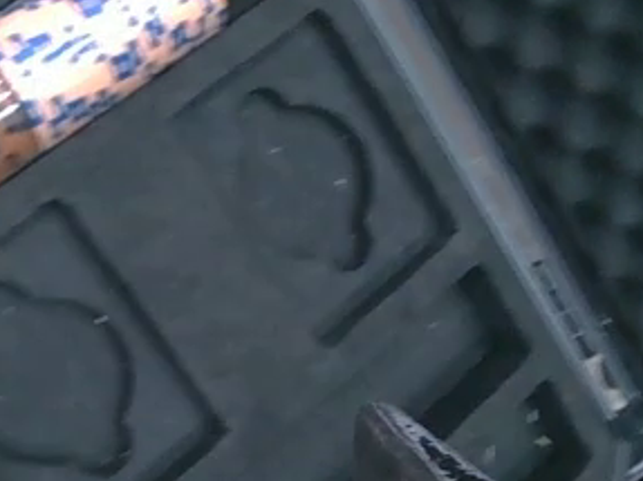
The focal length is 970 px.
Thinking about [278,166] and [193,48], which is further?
[278,166]

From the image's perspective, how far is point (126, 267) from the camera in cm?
28.7

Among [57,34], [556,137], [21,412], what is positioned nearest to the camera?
[57,34]

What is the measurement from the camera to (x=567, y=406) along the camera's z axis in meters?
0.360

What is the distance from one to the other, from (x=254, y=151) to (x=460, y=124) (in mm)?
75

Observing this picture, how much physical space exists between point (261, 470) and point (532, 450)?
11.3 centimetres

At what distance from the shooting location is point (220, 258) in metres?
0.300

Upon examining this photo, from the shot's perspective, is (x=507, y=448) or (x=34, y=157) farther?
(x=507, y=448)

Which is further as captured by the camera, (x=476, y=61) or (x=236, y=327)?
(x=476, y=61)

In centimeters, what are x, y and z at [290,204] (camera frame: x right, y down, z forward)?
(-1.1, -1.2, 32.1)

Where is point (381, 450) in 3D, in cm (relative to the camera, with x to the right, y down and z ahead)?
(0.7, 2.7, 12.5)

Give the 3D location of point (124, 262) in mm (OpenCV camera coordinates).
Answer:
(-60, 7, 286)

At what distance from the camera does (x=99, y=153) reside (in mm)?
282

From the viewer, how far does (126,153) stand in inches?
11.23

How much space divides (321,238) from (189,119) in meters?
0.061

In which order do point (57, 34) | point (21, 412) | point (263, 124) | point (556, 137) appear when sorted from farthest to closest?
point (556, 137), point (263, 124), point (21, 412), point (57, 34)

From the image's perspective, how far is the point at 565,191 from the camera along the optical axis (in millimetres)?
357

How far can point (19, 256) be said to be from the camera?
276mm

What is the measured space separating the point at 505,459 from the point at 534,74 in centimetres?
13.9

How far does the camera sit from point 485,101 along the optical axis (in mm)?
345

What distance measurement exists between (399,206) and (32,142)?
13.5cm

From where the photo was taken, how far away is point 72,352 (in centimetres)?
29.0

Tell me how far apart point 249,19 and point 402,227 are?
0.090 metres
